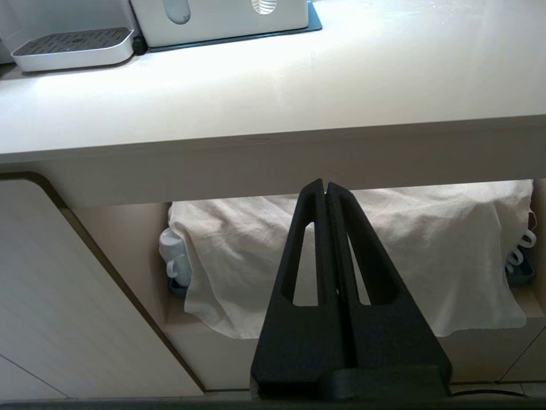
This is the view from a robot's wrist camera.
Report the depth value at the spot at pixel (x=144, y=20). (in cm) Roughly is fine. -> 61
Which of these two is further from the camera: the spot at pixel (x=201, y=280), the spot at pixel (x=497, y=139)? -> spot at pixel (x=201, y=280)
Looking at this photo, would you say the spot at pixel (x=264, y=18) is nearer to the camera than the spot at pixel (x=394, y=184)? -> no
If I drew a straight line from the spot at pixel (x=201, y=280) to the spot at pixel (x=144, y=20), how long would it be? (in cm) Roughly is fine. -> 50
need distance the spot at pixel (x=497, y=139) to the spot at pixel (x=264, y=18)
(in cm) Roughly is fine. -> 41
